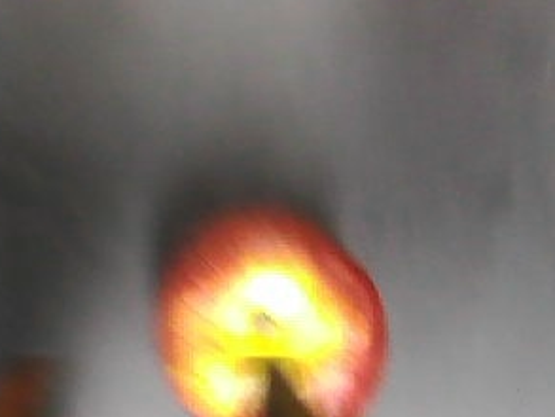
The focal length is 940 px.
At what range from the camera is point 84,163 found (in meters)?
0.332

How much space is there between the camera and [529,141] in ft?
1.148

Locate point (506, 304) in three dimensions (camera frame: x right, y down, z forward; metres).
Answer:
(0.080, 0.034, 0.346)

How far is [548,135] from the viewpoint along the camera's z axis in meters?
0.351

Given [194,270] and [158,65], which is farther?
[158,65]

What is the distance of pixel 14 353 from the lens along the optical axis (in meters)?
0.326

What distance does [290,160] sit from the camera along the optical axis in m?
0.339

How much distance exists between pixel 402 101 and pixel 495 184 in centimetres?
4.4

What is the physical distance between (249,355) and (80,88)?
12.7cm

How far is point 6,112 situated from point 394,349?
16.3 centimetres

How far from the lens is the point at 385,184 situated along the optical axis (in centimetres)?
34.3

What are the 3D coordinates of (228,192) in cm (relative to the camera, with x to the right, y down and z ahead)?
(-1.8, -0.6, 33.6)

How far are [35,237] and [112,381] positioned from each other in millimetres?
58

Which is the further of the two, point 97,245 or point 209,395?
point 97,245

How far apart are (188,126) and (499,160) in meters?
0.111

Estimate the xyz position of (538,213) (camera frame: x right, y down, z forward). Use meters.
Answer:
(0.091, 0.002, 0.349)

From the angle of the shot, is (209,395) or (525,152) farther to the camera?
(525,152)

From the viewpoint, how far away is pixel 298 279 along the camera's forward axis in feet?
0.875

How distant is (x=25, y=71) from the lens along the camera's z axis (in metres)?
0.332

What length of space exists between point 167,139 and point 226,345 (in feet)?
0.326

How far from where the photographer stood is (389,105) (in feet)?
1.131
